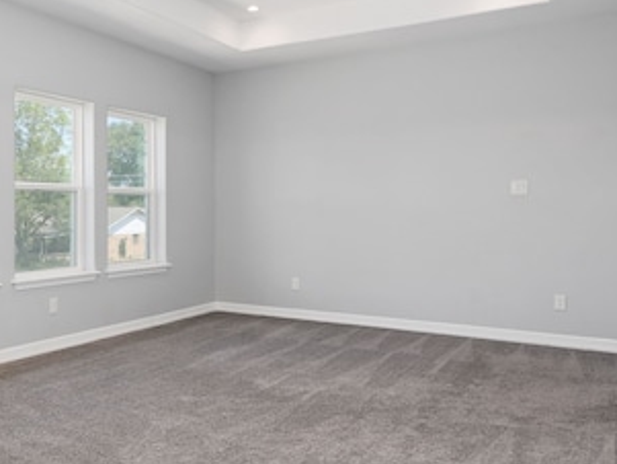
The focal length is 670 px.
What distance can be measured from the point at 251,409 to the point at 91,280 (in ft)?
7.72

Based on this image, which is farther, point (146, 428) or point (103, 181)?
point (103, 181)

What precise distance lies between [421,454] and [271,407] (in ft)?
3.16

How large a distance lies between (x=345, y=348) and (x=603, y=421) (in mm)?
2094

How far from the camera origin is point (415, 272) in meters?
6.39

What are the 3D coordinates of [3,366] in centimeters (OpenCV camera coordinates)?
(-219, 97, 452)

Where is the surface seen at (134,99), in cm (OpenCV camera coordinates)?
(-162, -123, 599)

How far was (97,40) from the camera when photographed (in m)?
5.52

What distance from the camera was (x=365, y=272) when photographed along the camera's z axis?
6601 mm

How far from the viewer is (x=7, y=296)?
4.68 m

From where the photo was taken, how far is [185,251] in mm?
6808

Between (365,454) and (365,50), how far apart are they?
426 cm

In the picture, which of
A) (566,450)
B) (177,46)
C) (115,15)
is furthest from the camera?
(177,46)

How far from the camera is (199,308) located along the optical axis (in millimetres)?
6999

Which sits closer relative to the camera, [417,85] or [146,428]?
[146,428]

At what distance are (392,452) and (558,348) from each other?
3.01 m

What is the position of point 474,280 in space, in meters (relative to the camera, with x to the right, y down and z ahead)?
(1.40, 0.41, 6.18)

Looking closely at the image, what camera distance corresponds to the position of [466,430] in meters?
3.64

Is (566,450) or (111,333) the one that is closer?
(566,450)

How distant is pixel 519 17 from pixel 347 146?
1.86 metres

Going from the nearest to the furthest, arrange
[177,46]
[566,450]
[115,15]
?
[566,450] → [115,15] → [177,46]

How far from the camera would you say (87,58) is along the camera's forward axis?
5.40 meters

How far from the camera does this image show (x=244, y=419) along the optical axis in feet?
11.9
